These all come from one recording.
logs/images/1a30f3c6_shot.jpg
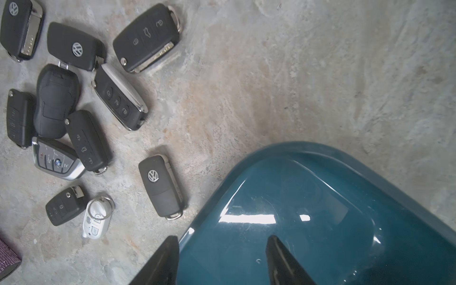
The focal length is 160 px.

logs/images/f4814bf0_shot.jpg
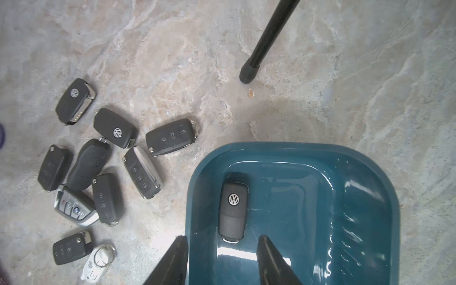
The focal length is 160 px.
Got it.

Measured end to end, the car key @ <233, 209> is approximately 6.8 cm.
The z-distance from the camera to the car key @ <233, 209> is 18.7 cm.
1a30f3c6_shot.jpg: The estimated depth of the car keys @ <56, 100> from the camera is 17.8 cm.
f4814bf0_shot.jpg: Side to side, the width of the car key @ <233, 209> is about 3.3 cm.
